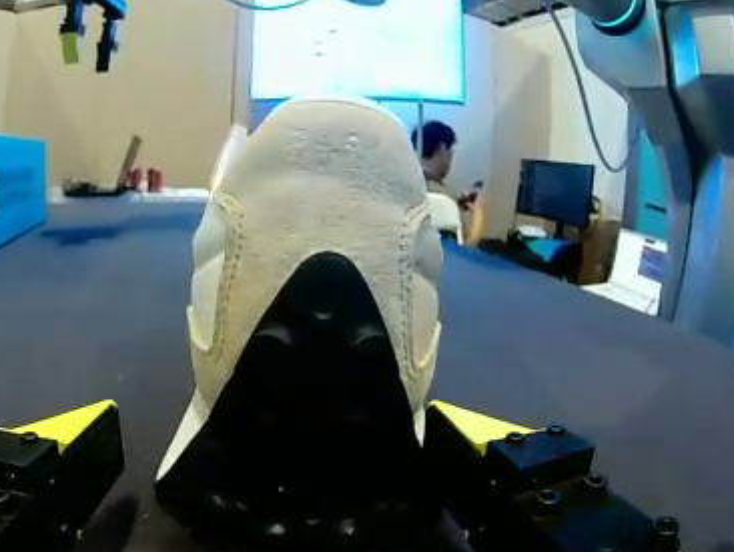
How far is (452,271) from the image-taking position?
46.6 cm

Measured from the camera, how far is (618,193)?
8.243 ft

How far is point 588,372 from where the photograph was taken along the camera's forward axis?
0.24 meters

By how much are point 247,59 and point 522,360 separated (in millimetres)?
2313

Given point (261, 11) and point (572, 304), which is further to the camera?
point (261, 11)

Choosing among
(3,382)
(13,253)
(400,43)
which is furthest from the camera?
(400,43)

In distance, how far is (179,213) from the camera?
29.38 inches

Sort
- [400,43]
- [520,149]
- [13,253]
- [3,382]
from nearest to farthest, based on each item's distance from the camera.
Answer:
[3,382] < [13,253] < [400,43] < [520,149]

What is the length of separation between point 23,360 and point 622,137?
3086 mm

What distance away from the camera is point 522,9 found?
4.14m

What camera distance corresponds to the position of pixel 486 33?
2.34m

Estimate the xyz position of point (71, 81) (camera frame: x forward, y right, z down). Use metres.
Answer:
(1.854, -1.694, -1.157)

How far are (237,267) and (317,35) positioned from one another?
205.5 cm

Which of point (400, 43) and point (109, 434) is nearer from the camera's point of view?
point (109, 434)

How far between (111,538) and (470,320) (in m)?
0.28

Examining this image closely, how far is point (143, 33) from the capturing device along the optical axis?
6.179 ft

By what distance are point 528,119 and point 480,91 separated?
521 millimetres

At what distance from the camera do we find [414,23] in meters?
1.65

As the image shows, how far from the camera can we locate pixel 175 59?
1.97 m

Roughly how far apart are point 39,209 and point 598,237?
9.135 ft

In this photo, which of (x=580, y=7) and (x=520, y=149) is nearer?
(x=580, y=7)

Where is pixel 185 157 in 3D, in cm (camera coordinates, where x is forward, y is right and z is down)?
(214.0, -99.5, -66.2)

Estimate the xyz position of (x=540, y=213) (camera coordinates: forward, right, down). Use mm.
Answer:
(2565, 1136, -375)
